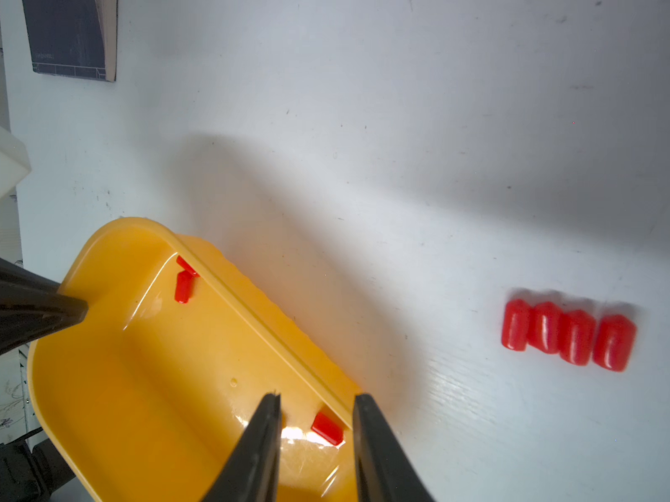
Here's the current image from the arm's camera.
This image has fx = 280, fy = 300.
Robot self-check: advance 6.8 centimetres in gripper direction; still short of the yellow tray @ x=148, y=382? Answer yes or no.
yes

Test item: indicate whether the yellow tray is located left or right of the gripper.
left

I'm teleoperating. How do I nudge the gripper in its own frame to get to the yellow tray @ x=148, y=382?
left: 14.5 centimetres, down: 12.2 centimetres, forward: 11.1 centimetres

